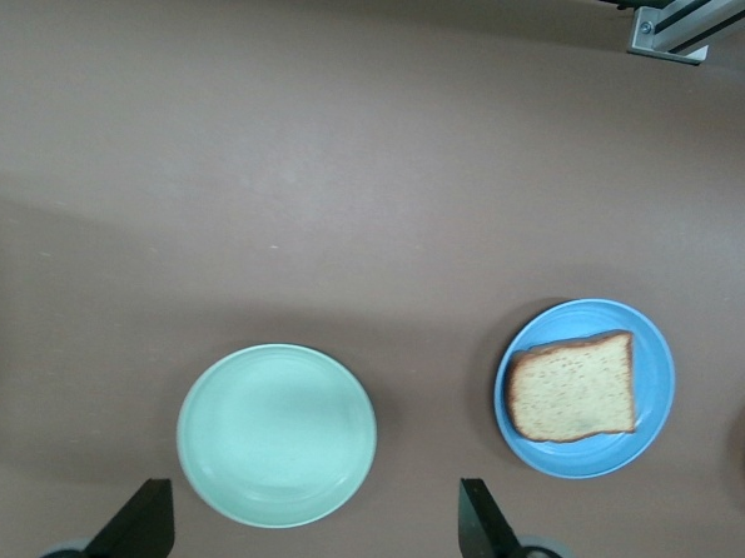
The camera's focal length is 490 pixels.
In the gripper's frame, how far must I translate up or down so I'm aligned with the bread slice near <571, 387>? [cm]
The gripper should go 5.5 cm down.
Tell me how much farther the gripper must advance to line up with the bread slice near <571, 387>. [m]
Around 0.347 m forward.
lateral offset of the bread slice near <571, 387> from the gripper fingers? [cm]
24.7 cm to the right, roughly.
